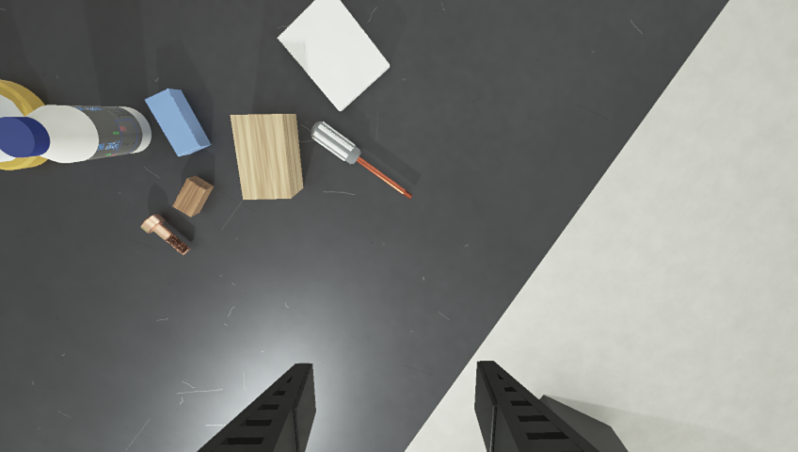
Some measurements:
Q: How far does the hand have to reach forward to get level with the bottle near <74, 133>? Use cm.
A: For the fingertips to be even with the bottle near <74, 133>, the arm must advance 21.3 centimeters.
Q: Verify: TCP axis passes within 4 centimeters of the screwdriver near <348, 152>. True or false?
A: False.
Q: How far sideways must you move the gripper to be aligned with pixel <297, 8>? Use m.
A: Laterally, pixel <297, 8> lies away from the gripper tips by 0.094 meters left.
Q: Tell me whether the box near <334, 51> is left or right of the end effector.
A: In the photo, the box near <334, 51> is found to the left of the gripper.
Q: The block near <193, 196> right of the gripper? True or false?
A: False.
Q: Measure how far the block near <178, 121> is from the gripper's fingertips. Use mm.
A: Measured from the fingertips, the block near <178, 121> is 367 millimeters away.
